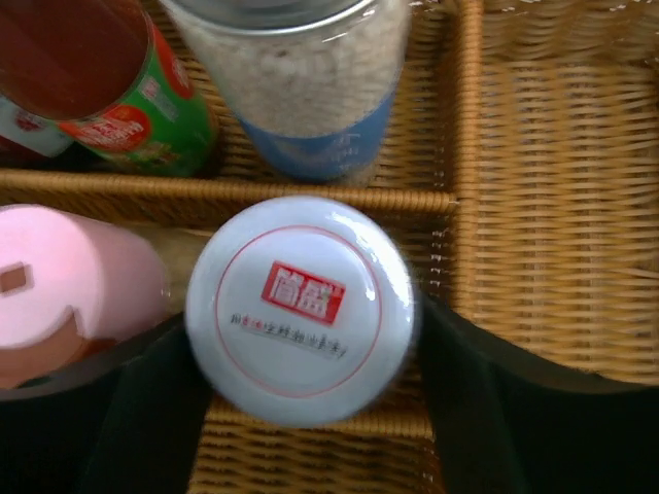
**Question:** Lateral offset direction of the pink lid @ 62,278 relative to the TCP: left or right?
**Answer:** left

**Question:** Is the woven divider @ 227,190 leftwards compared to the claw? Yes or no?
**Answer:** yes

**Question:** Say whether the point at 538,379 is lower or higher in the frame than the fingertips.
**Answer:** lower

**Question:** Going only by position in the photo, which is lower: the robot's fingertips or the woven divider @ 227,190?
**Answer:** the robot's fingertips

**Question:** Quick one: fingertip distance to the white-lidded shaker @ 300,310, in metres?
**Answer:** 0.053

